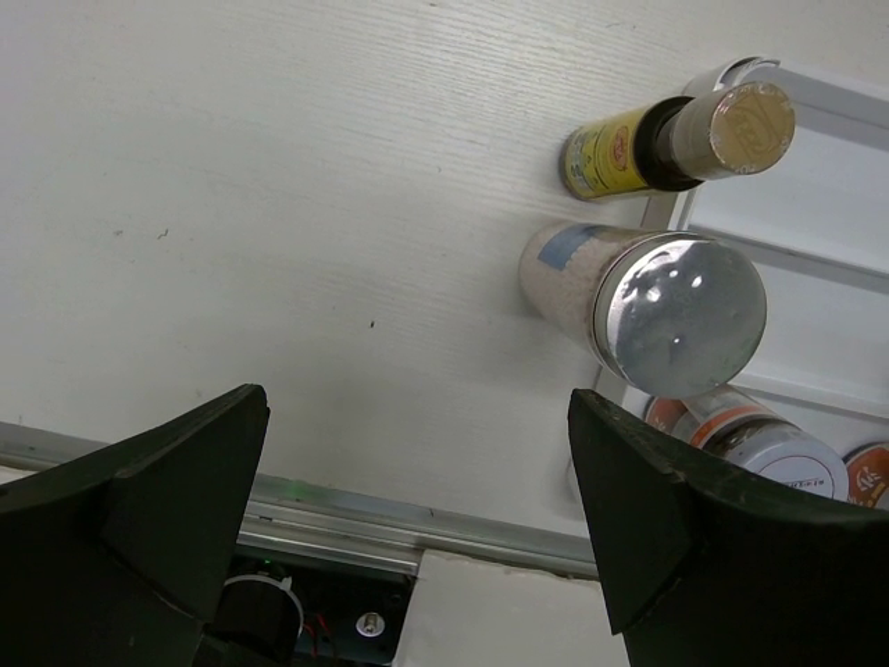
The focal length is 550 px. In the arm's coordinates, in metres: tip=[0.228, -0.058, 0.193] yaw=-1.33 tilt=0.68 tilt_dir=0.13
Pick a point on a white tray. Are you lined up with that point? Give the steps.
White tray: at (810, 218)
Going straight down, the gripper lands at: (402, 304)
Offset right in the image: about 0.242 m
Offset up in the image: about 0.051 m
Image right, in the arm's axes = (cos(yaw), sin(yaw)) = (cos(-1.33), sin(-1.33)) = (0.238, -0.971)
Image up, in the arm's axes = (-sin(yaw), cos(yaw)) = (0.971, 0.238)
Move = offset right * image right + offset up * image up = 0.242 * (0.238, -0.971) + 0.051 * (0.971, 0.238) = (0.107, -0.223) m
Target = tip + move = (0.228, -0.058) + (0.107, -0.223) = (0.335, -0.281) m
Distance to move = sqrt(0.107^2 + (-0.223)^2) = 0.247 m
Lined up (within 0.02 m)? 0.247 >= 0.02, so no
